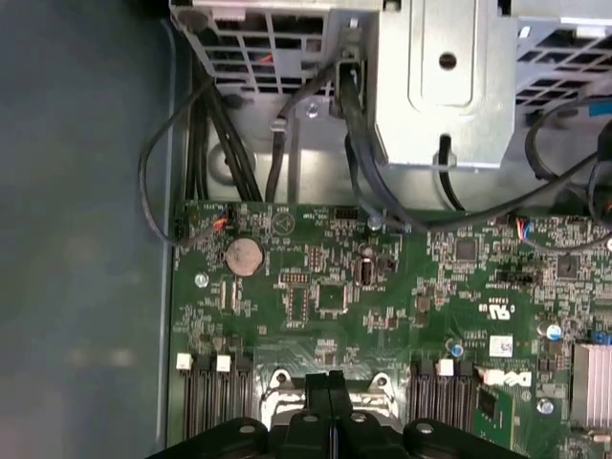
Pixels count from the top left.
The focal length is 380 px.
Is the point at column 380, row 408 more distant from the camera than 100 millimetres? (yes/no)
yes
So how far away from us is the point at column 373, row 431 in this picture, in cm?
9.8 centimetres
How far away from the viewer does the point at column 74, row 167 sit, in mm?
117 millimetres
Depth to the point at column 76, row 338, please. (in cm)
12.3 centimetres
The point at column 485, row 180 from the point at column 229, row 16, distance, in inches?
6.6 inches
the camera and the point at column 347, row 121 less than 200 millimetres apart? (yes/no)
yes
